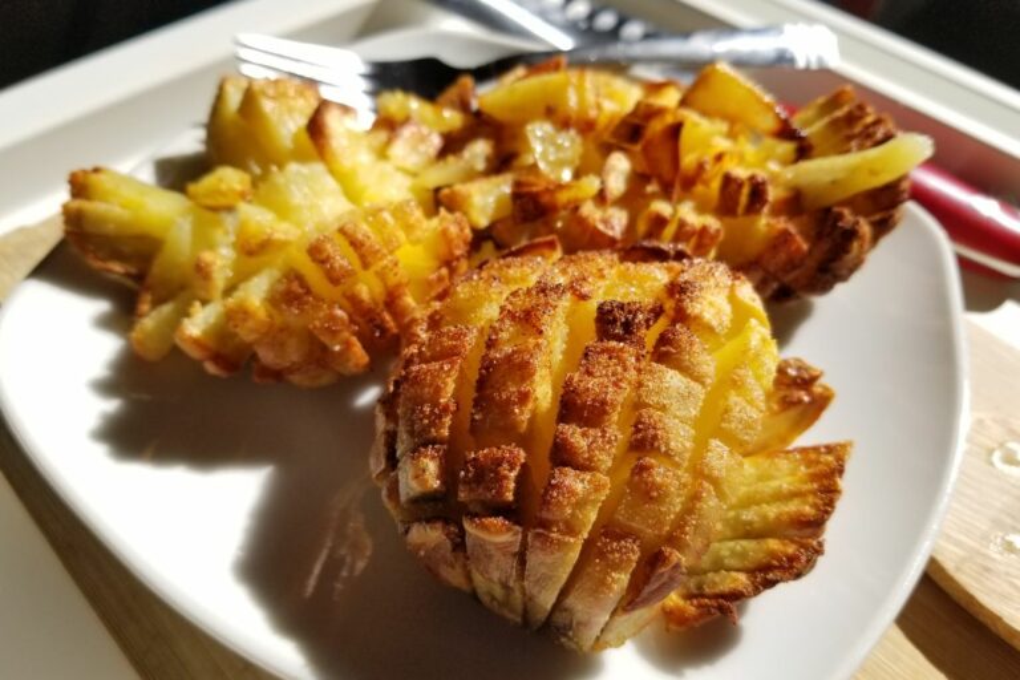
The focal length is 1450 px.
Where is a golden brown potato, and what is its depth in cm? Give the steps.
Location: (689, 171)
Opposite edges: (458, 140), (905, 195)
Span in the image = sqrt((905 - 458)^2 + (195 - 140)^2) = 450 px
Actual span: about 10.6 cm
Distance from the camera = focal length * actual span / span in the image = 1450 * 10.6 / 450 = 34.2 cm
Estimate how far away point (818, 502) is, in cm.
28.8
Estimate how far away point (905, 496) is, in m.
0.318
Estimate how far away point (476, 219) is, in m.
0.333
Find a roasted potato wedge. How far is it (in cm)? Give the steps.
Location: (604, 444)
Opposite edges: (381, 408), (840, 476)
Span in the image = sqrt((840 - 381)^2 + (476 - 408)^2) = 464 px
Actual span: about 9.0 cm
Distance from the camera = focal length * actual span / span in the image = 1450 * 9.0 / 464 = 28.1 cm
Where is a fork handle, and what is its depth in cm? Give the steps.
Location: (721, 48)
Opposite edges: (567, 53), (836, 45)
Span in the image = sqrt((836 - 567)^2 + (53 - 45)^2) = 269 px
Actual span: about 7.8 cm
Distance from the camera = focal length * actual span / span in the image = 1450 * 7.8 / 269 = 42.0 cm
